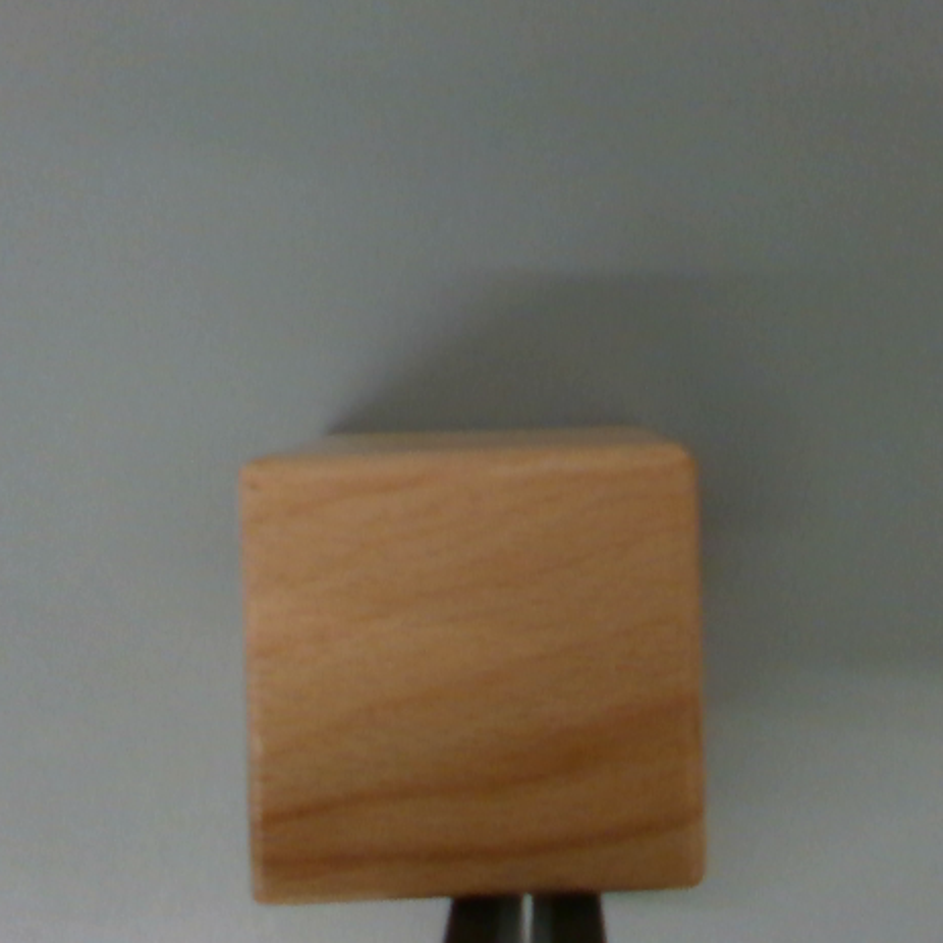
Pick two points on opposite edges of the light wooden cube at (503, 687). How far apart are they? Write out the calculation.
Physical size ≈ 4.1 cm
Edge pixels: (247, 694), (701, 683)
Size in pixels = √((701 − 247)² + (694 − 683)²) = 454 px
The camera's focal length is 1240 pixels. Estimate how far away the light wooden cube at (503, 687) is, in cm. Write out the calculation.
Distance = focal length × physical size ÷ size in pixels = 1240 × 4.1 ÷ 454 = 11.2 cm
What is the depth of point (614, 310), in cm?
15.7
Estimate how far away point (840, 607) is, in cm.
16.1
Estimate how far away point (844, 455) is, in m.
0.159
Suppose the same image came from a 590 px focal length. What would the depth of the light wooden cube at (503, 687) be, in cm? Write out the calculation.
Distance = focal length × physical size ÷ size in pixels = 590 × 4.1 ÷ 454 = 5.3 cm
